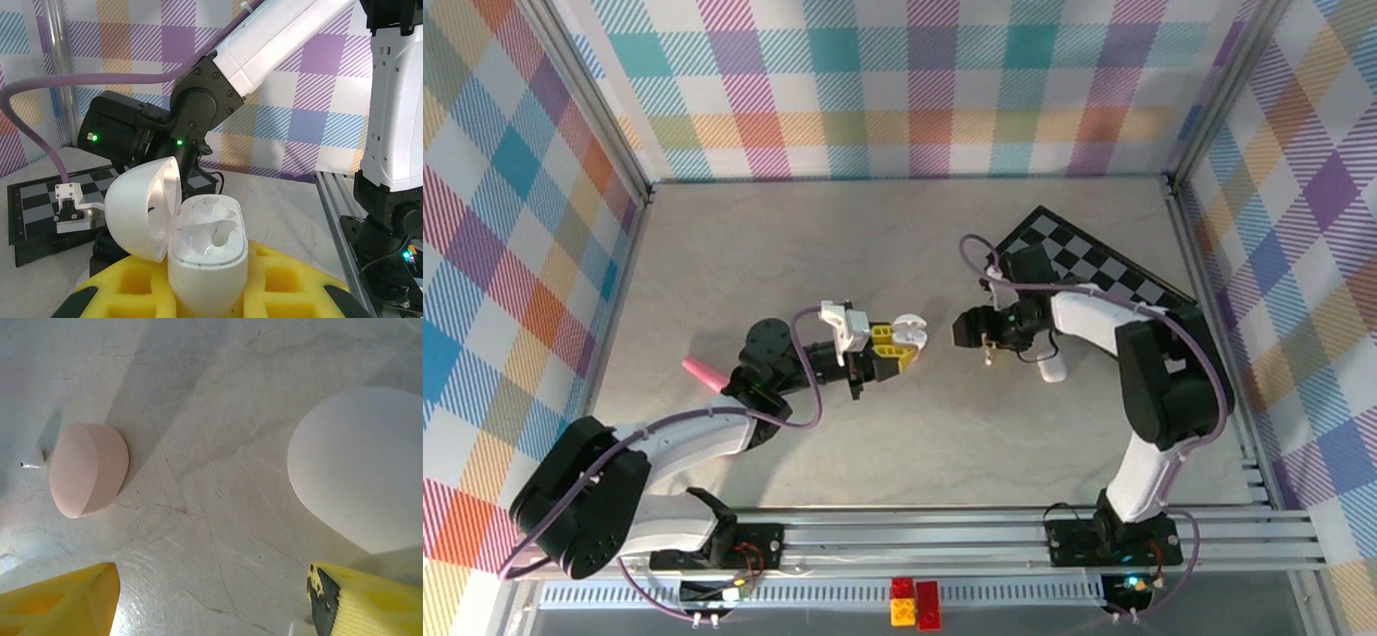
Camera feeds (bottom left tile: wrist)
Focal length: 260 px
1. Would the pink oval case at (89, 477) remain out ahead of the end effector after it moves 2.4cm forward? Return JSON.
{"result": true}
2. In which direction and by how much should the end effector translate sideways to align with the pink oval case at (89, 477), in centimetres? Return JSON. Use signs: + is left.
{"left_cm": 6.5}
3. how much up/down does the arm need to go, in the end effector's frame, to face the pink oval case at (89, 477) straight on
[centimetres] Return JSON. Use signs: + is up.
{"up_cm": 1.2}
